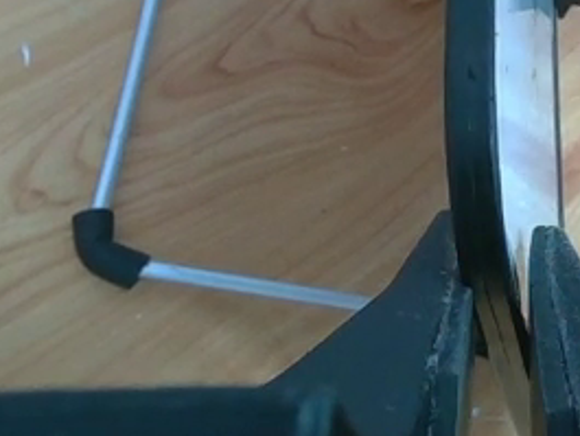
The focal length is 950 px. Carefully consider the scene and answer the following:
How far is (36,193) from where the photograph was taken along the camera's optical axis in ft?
0.93

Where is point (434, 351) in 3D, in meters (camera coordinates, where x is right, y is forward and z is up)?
(0.014, 0.091, -0.013)

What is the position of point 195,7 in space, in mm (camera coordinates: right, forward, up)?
(-30, 325, 71)

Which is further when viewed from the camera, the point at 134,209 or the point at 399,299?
the point at 134,209

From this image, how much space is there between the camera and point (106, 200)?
0.946ft

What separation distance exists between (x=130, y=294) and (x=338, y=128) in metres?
0.09

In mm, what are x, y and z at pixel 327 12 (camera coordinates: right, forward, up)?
(14, 343, 74)

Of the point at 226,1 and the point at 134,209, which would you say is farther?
the point at 226,1

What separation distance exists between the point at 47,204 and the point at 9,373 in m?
0.05

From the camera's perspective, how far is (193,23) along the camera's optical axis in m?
0.32

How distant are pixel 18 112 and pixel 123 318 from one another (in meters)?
0.07

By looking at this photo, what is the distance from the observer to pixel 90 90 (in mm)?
302

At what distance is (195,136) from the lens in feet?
1.01

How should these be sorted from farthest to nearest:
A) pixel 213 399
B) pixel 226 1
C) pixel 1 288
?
pixel 226 1
pixel 1 288
pixel 213 399

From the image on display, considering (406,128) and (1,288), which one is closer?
(1,288)

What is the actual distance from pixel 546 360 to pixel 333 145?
0.24m

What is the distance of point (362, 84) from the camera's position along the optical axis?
1.099 feet

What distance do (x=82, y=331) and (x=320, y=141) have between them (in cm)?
9.7

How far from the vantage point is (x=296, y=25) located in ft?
1.10

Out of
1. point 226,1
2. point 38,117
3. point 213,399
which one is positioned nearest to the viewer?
point 213,399

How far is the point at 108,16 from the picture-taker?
0.31 m

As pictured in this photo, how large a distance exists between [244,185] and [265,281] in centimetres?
3.2

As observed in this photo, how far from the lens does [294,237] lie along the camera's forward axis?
304mm
